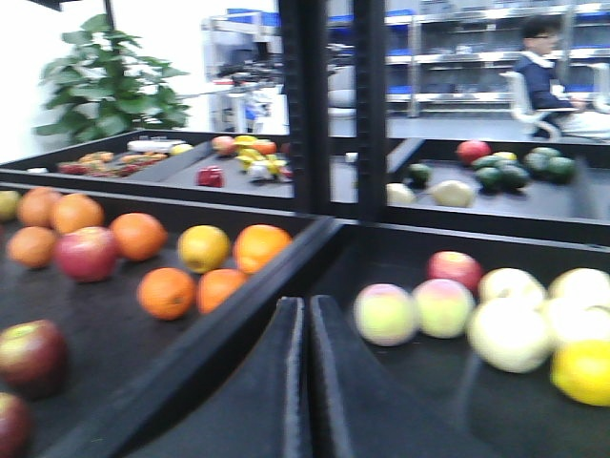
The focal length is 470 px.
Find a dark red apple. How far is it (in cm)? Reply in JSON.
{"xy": [86, 252], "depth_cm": 78.3}
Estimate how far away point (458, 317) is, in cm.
60.1
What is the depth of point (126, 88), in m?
2.72
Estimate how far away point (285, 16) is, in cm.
80.8
